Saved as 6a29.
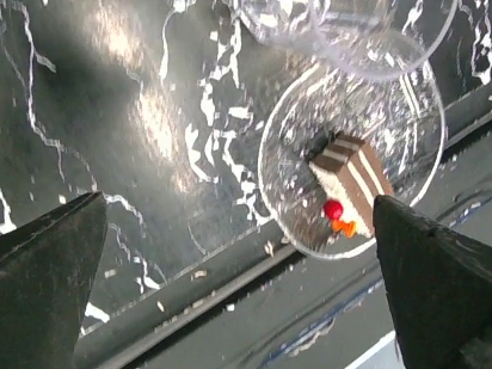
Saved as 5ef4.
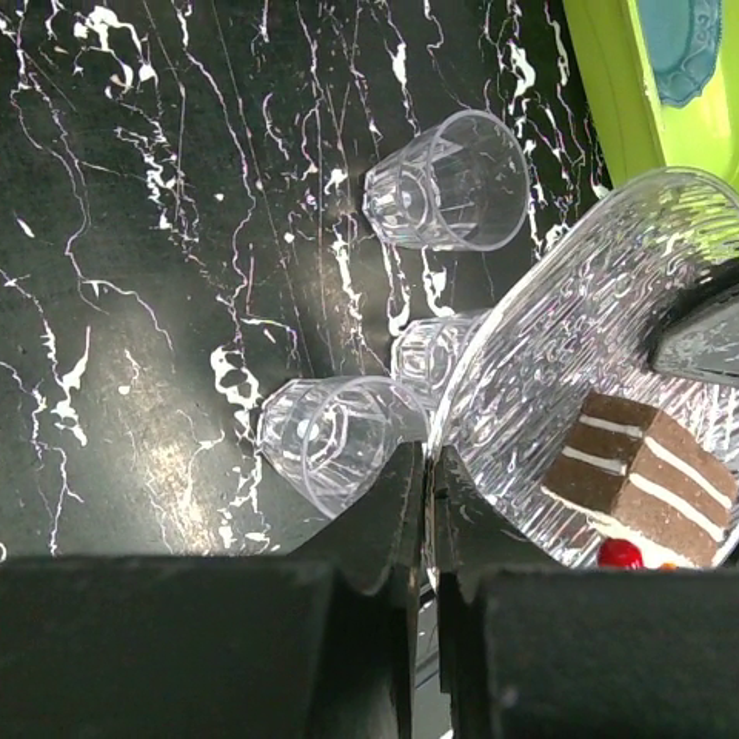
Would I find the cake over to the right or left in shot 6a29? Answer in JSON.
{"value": "right"}
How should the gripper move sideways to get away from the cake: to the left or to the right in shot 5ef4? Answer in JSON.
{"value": "left"}
